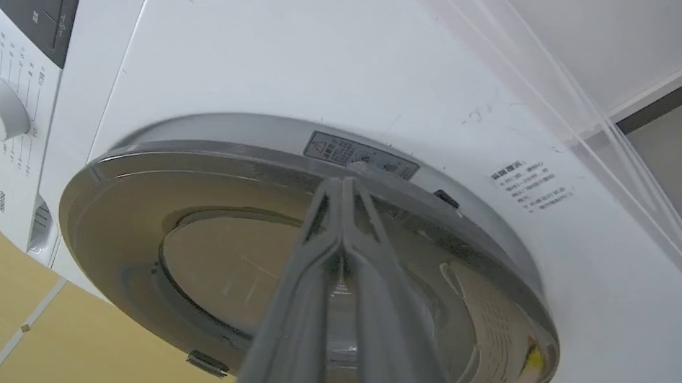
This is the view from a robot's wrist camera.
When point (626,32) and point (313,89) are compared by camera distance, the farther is point (626,32).
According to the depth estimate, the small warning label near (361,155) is 23.3 cm from the camera.
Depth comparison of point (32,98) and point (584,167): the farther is point (32,98).
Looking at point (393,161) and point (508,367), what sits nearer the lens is point (393,161).
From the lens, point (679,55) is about 60.9 cm away.
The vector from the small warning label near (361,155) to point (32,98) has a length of 29.5 cm.
